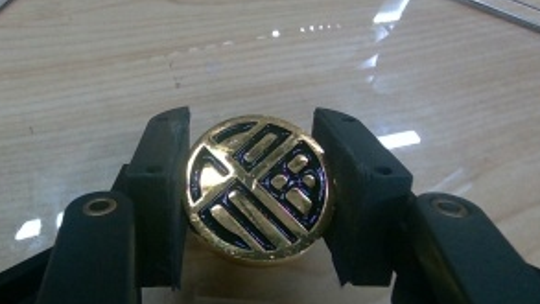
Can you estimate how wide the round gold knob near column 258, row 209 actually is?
2.8 centimeters
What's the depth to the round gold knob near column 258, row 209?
7.5 centimeters
